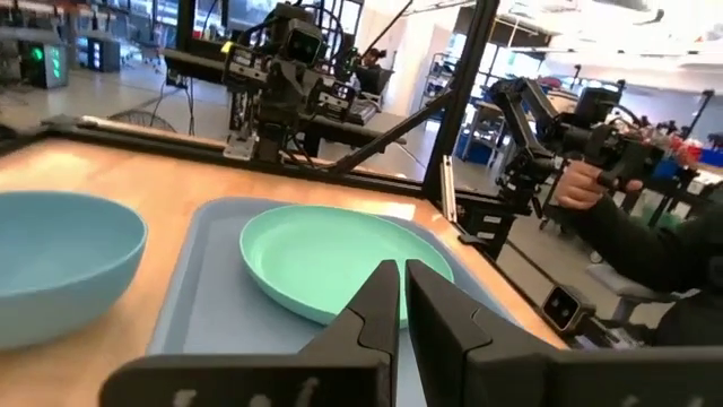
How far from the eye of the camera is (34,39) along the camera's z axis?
3379 mm

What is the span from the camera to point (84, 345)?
26.4 centimetres

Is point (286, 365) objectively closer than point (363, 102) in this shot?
Yes

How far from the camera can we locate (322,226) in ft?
1.674

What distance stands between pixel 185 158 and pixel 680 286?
0.864 meters

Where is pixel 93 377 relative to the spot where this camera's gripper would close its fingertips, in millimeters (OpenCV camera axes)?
(-193, 95, 134)

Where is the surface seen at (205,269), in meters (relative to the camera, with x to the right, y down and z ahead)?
(-0.168, 0.065, 0.384)

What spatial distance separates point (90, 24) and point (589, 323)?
561.1 centimetres

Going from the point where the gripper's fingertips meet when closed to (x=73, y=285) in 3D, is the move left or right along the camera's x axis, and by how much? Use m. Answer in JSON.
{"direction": "left", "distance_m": 0.186}

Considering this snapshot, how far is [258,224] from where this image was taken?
446 millimetres

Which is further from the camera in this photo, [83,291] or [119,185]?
[119,185]

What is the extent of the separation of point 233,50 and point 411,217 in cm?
39.6

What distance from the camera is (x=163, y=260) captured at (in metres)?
0.382

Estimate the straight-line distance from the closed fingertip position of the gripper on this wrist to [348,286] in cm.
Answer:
30.7

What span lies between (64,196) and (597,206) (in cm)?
66.9

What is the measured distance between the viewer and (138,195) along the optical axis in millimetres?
501

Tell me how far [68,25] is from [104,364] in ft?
17.169

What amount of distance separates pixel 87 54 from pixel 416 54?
13.062ft

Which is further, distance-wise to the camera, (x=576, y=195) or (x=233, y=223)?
(x=576, y=195)

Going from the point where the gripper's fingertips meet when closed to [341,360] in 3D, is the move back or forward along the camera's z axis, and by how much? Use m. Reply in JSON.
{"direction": "back", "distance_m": 0.074}

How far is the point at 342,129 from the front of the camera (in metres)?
1.077

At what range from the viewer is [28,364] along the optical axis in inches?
9.53

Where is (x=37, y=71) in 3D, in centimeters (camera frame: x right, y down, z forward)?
(-311.6, -129.4, 345.6)

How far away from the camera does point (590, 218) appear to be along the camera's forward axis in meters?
0.576

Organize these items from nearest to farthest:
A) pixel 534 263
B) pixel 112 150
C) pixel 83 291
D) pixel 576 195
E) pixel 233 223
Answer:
1. pixel 83 291
2. pixel 233 223
3. pixel 576 195
4. pixel 112 150
5. pixel 534 263

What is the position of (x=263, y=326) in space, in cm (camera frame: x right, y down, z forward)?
(-9.0, 10.6, 32.5)

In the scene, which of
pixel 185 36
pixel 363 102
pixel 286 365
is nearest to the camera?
pixel 286 365
